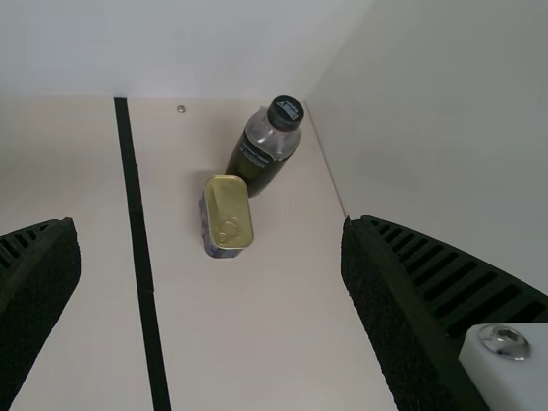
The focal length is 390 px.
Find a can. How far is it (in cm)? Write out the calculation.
Location: (225, 212)
Edge pixels: (221, 175), (230, 256)
Size in the image = sqrt((230 - 221)^2 + (256 - 175)^2) = 81 px
True size: about 10.5 cm
Depth = focal length * true size / size in the image = 390 * 10.5 / 81 = 50.6 cm
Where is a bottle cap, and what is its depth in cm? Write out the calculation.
Location: (284, 114)
Edge pixels: (271, 105), (300, 122)
Size in the image = sqrt((300 - 271)^2 + (122 - 105)^2) = 34 px
True size: about 3.7 cm
Depth = focal length * true size / size in the image = 390 * 3.7 / 34 = 42.4 cm
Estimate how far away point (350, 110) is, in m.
0.58
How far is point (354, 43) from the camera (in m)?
0.56
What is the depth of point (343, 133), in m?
0.59
